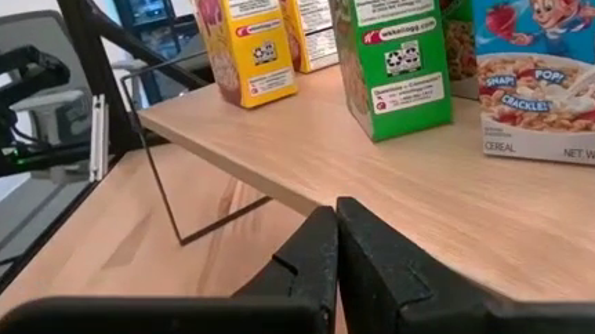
<question>Less than 40 cm between the lens and the boxes at <395, 14>? (Y/N)</question>
<answer>Y.</answer>
<question>Which of the point at <372, 267> and the point at <349, 113> is at the front, depth-wise? Reply in plain English.</question>
<answer>Measured from the camera, the closer of the point at <372, 267> and the point at <349, 113> is the point at <372, 267>.</answer>
<question>From this vantage point, how far off is the point at <530, 189>? Reply in plain English.</question>
<answer>The point at <530, 189> sits 17.3 cm from the camera.</answer>
